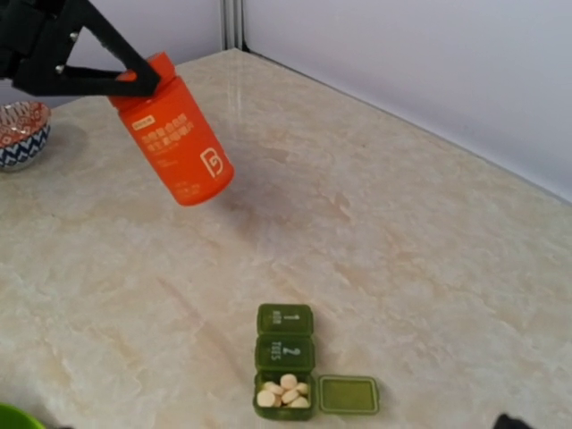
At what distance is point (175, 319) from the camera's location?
360mm

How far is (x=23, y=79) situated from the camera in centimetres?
23.4

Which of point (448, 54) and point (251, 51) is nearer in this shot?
point (448, 54)

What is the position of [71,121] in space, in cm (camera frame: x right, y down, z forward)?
(-30.2, -13.3, 61.3)

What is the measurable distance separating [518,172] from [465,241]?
0.628 feet

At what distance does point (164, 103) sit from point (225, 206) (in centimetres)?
18.6

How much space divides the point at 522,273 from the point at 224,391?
0.29m

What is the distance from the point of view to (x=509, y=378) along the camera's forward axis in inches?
12.57

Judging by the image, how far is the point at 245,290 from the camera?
386mm

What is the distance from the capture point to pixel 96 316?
359mm

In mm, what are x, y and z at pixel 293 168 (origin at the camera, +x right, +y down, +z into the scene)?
(14, -54, 528)

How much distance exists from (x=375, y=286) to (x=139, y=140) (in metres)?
0.23

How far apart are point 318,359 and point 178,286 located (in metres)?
0.14

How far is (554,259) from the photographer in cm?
41.8

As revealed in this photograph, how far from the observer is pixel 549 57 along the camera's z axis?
1.534ft

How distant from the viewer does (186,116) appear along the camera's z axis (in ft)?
1.02

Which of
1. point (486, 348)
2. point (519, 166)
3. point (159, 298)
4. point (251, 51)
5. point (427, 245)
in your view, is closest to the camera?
point (486, 348)

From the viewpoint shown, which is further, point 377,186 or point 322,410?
point 377,186

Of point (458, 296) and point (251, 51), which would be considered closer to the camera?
point (458, 296)

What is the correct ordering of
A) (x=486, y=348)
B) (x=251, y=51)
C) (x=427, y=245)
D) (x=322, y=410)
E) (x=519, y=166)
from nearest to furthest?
(x=322, y=410) < (x=486, y=348) < (x=427, y=245) < (x=519, y=166) < (x=251, y=51)

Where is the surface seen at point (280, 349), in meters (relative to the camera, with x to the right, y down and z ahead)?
(-0.001, 0.095, 0.313)

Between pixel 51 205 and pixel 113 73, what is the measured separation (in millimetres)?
222

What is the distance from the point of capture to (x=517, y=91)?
0.52 m
